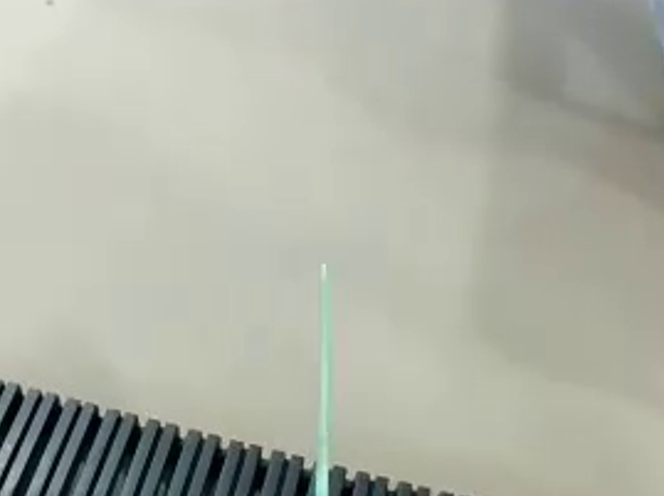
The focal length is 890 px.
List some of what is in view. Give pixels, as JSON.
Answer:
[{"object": "held PCB", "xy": [327, 400]}]

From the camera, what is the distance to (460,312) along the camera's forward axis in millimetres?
403

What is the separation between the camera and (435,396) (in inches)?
14.48

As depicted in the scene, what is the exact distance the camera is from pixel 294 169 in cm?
45.6

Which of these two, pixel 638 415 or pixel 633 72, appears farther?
pixel 633 72

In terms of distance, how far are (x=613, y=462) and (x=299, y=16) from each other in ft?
1.141

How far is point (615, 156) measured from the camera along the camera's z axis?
0.508m

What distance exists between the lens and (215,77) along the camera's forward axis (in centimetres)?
50.4

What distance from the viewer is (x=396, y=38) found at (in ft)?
1.836

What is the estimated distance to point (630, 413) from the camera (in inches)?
14.83

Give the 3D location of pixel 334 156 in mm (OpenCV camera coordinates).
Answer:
(1, -49, 468)

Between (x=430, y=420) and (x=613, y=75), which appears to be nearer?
(x=430, y=420)

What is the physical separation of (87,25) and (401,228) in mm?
246

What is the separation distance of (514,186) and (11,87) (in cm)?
28.6

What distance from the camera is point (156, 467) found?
0.306 meters

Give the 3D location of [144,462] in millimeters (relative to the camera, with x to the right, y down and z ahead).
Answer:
(-68, 77, 307)

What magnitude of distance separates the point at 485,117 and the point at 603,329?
160 mm
